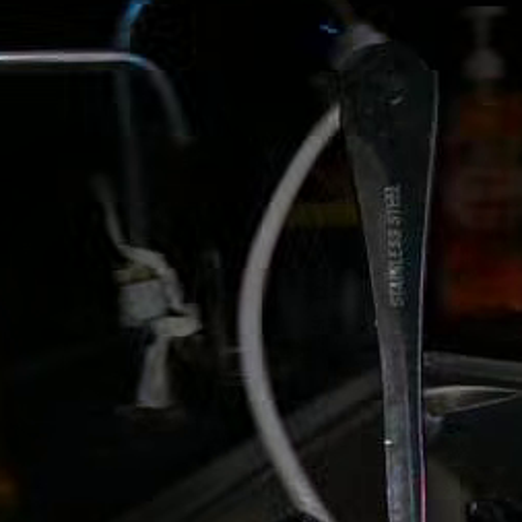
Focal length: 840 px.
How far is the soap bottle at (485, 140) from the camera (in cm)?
69.9
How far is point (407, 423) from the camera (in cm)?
10.9
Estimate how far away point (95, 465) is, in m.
0.479
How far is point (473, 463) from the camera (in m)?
0.654
